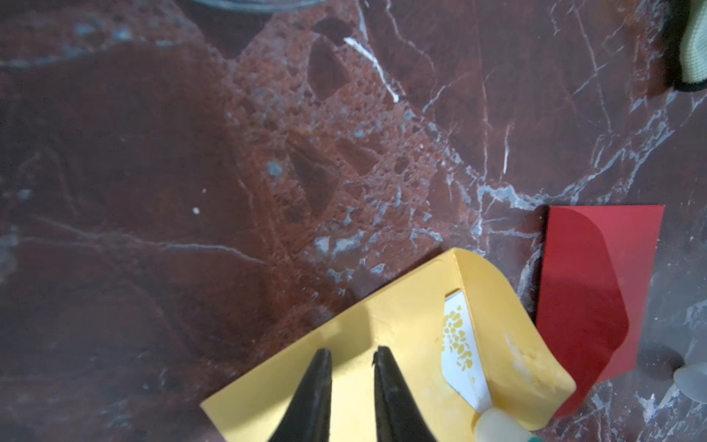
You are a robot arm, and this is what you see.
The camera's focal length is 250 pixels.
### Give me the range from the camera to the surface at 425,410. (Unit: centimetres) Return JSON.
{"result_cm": 11.6}

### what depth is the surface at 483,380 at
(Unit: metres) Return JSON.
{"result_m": 0.126}

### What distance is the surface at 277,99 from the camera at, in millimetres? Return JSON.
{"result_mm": 82}

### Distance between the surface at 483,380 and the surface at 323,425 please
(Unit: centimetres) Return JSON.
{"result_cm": 9.3}

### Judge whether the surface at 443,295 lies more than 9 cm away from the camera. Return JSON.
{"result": true}

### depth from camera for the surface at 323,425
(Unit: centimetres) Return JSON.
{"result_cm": 7.5}

